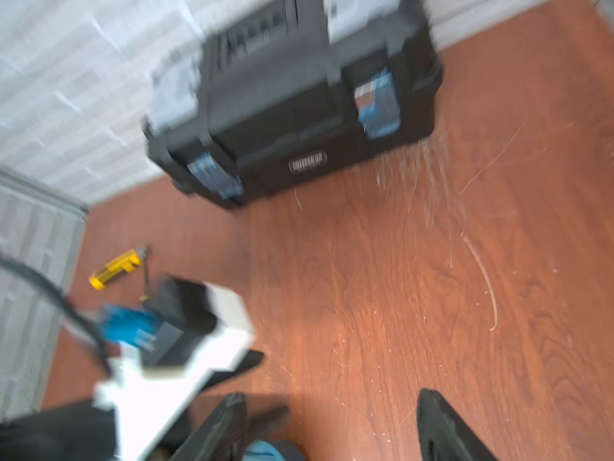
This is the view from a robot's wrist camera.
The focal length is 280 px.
In the camera picture, the jaws need to travel toward the black toolbox at (289, 97) by going up.
From the lens, the black toolbox at (289, 97) is about 32.7 centimeters away.
Compared with the fingertips, the black toolbox at (289, 97) sits off to the side by 5.7 centimeters left.
